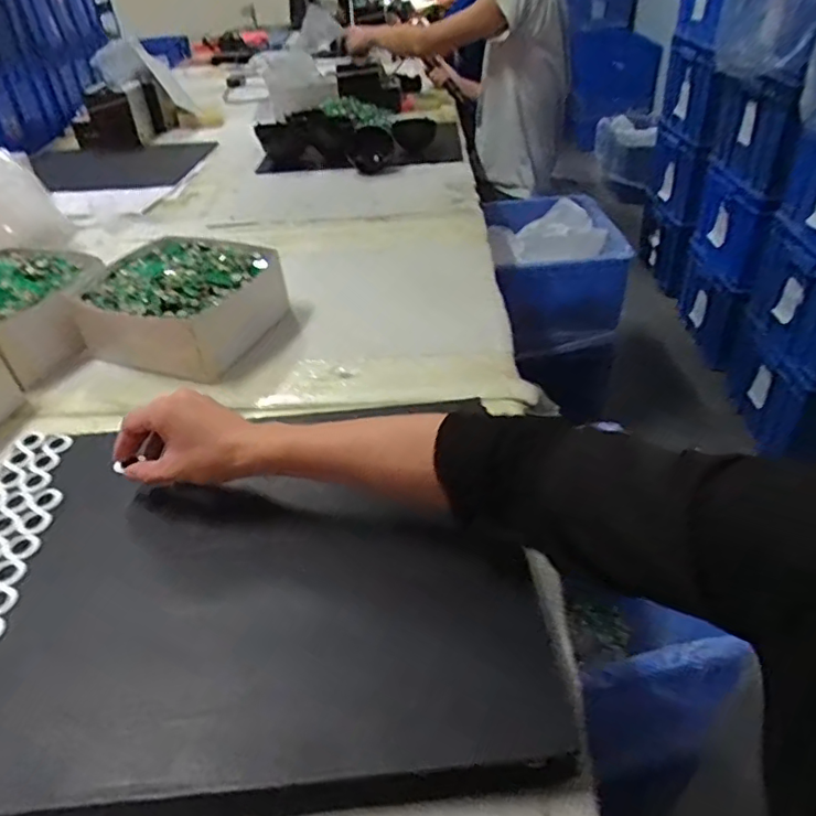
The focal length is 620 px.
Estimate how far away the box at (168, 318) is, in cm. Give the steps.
Endpoints: (73, 307), (289, 307)
Physical size ≈ 29.7 cm
Size in the image = 289 − 73 = 216 px
Distance = focal length × physical size ÷ size in the image = 620 × 29.7 ÷ 216 = 85.2 cm
